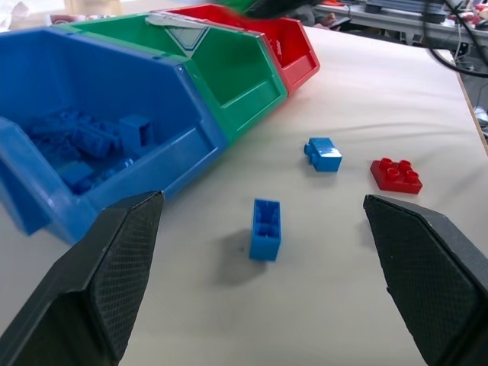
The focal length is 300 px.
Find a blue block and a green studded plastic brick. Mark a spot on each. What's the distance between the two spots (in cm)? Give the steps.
Blue block: pixel (267, 221), depth ≈ 18.4 cm
Green studded plastic brick: pixel (241, 99), depth ≈ 24.5 cm
Gap in the image plane ≈ 9.3 cm
Depth gap = 24.5 - 18.4 = 6.1 cm
Straight-line distance = sqrt(gap in the image plane^2 + depth gap^2) = sqrt(9.3^2 + 6.1^2) = 11.1 cm
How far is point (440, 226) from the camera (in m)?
0.07
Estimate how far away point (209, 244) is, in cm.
18.5
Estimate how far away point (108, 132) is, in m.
0.24
